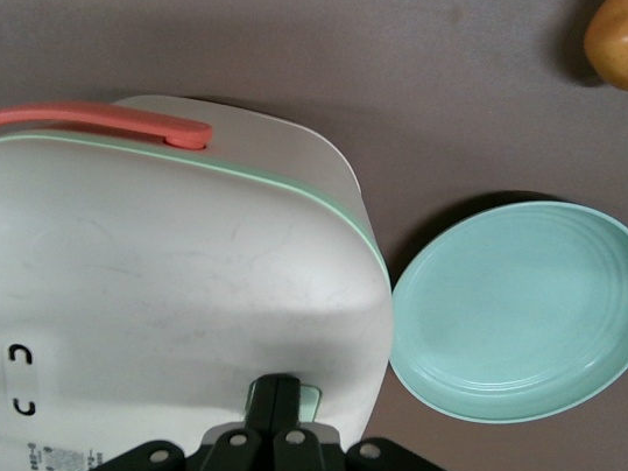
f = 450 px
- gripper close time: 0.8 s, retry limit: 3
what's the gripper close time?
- 0.8 s
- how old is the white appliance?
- Can't tell its age from the photo.
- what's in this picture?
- A wrist-camera view of a white rounded appliance with a red handle, next to a pale green plate on a grey-brown surface, with part of an orange-yellow object at the top right.
- Who is nearer to the camera, the pale green plate at pixel (523, 307) or the spot at pixel (506, 93)?
- the spot at pixel (506, 93)
- How much extra depth does the spot at pixel (460, 279) have over the spot at pixel (235, 366) in metres?
- roughly 0.187 metres
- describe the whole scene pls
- A white appliance with pale green trim and a red handle fills the left side, with a black gripper reaching in from the bottom edge. To its right is a pale green plate with nothing on it, and a rounded orange-yellow object is cut off at the top right corner. Everything sits on a plain grey-brown surface.
- What's the range from the camera to the spot at pixel (223, 409) in metres?
- roughly 0.161 metres
